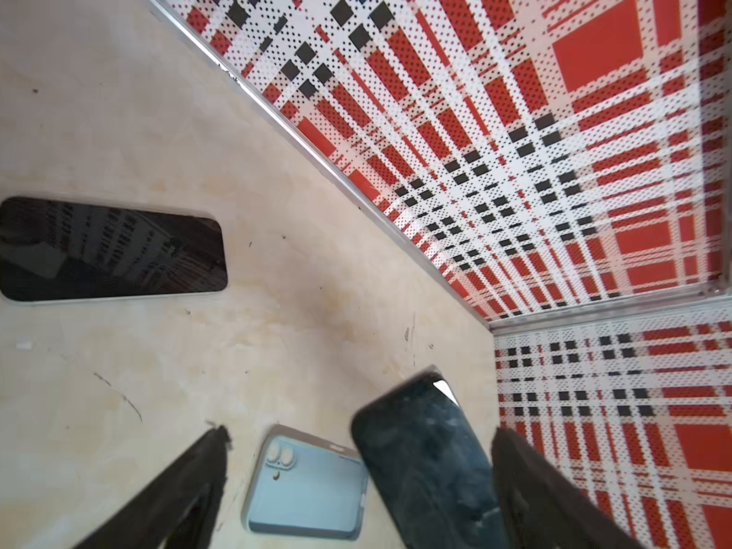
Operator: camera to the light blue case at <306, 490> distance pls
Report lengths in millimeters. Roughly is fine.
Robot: 319 millimetres
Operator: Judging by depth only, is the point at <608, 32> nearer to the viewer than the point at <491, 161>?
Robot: Yep
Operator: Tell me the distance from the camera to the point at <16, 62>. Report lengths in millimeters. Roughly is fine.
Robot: 225 millimetres
